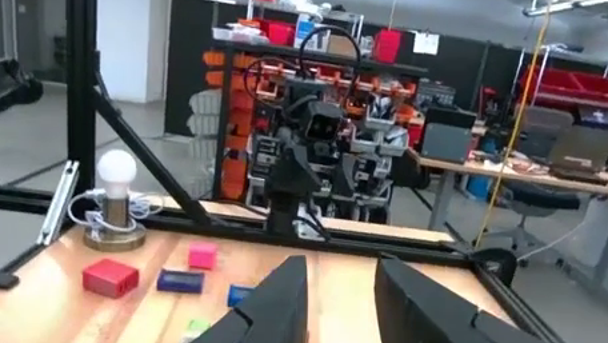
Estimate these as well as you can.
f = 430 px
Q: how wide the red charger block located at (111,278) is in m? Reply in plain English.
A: The red charger block located at (111,278) measures 0.067 m across.
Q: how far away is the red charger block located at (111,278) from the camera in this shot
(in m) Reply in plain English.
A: The red charger block located at (111,278) lies at roughly 0.555 m from the camera.
